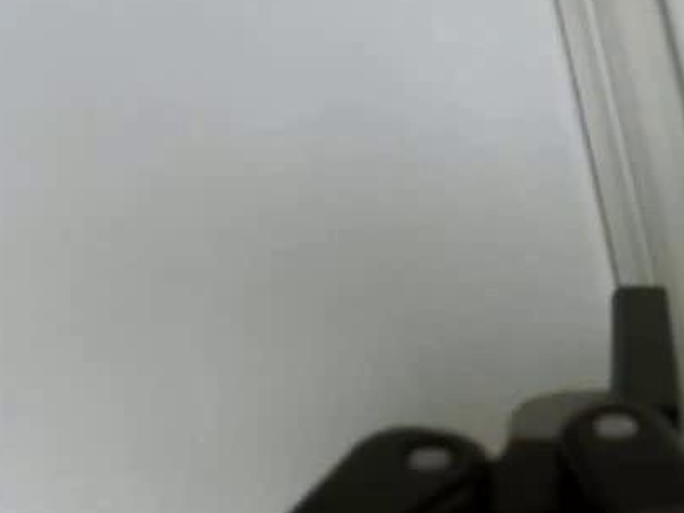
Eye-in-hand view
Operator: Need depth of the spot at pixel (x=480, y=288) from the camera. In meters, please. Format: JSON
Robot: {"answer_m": 0.239}
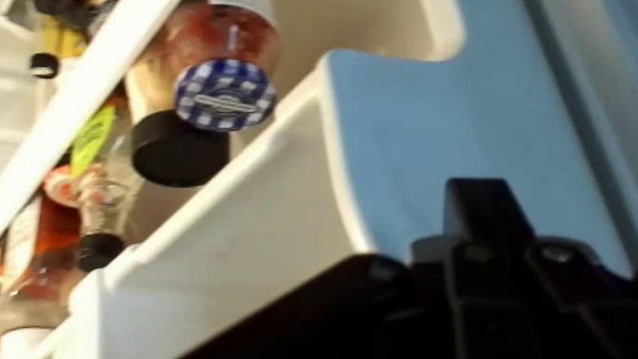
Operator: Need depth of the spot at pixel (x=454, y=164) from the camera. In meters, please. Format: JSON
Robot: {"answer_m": 0.184}
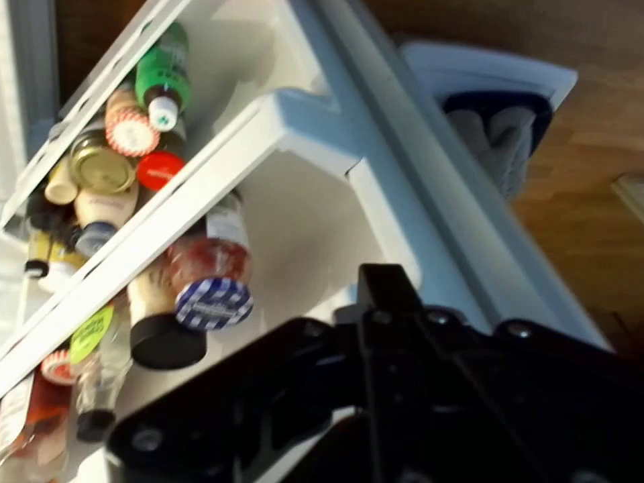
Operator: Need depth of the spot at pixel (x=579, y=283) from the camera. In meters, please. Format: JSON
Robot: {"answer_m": 2.393}
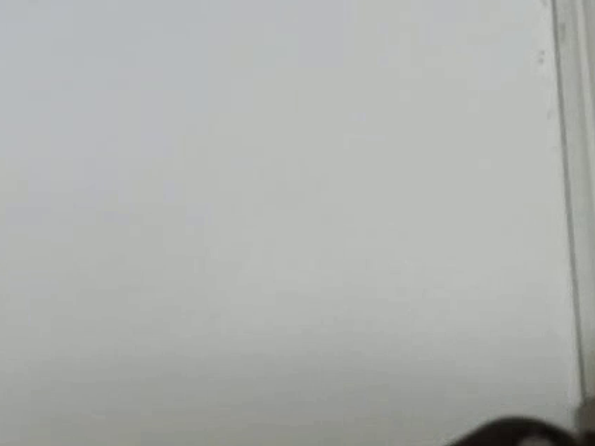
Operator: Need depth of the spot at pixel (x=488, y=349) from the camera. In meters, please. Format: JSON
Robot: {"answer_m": 0.187}
